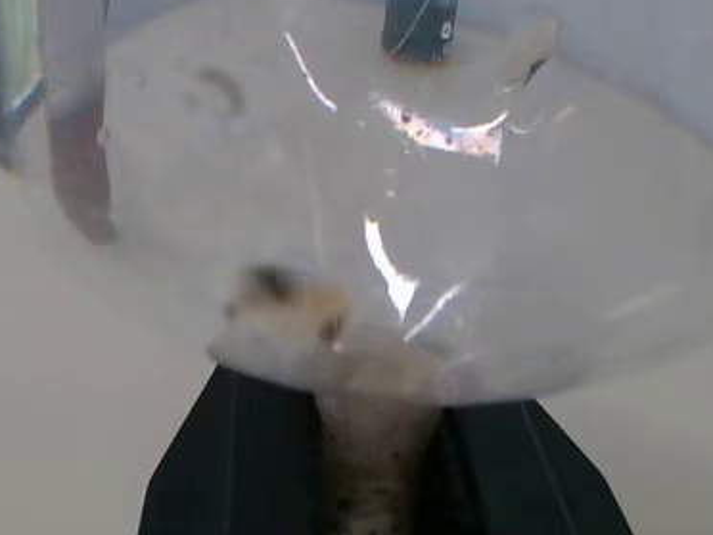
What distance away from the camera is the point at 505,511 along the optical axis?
64mm

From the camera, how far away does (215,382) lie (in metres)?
0.070

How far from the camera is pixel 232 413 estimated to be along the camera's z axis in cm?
6.7

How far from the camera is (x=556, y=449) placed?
2.74 inches

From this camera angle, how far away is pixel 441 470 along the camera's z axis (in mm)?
69

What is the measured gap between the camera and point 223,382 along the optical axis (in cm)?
7.0

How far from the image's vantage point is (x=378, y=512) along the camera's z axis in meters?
0.076

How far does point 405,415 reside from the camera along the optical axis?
7.0 cm

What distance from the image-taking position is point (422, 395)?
0.070 meters
